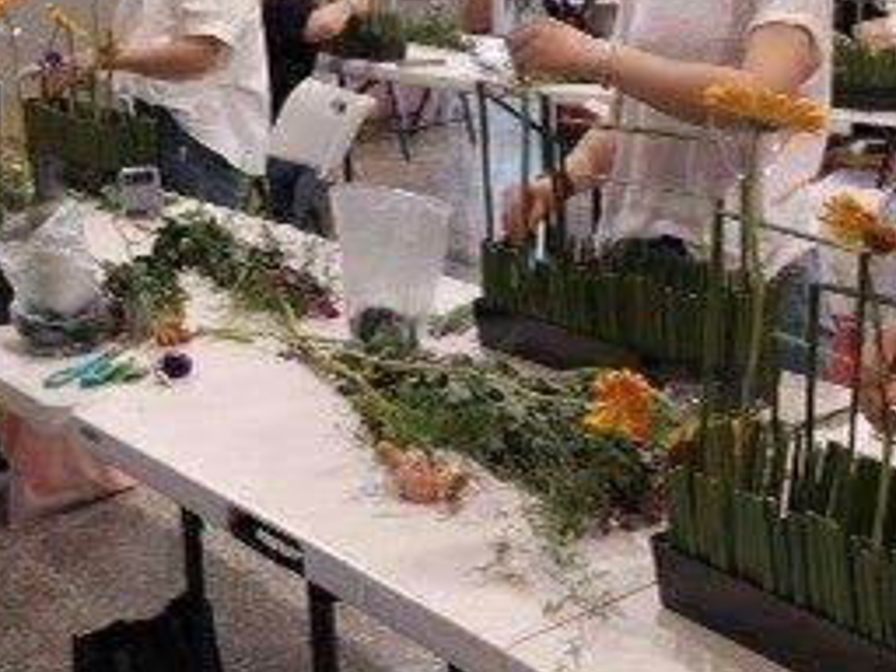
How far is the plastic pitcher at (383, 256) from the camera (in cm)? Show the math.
Edges: (350, 182), (350, 327)
Real span ≈ 18.6 cm
Span in pixels = 327 - 182 = 145 px
Focal length ≈ 1520 px
Distance = focal length · real span / span in pixels = 1520 · 18.6 / 145 = 195.0 cm
